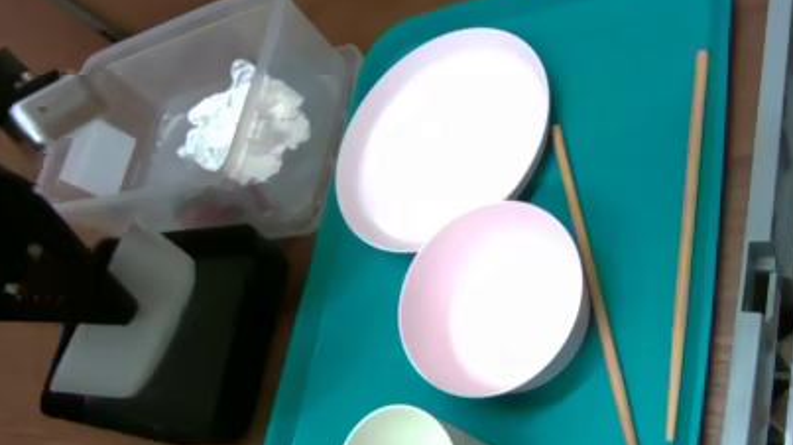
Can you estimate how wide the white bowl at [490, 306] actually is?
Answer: ~115 mm
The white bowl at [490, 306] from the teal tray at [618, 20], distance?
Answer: ~222 mm
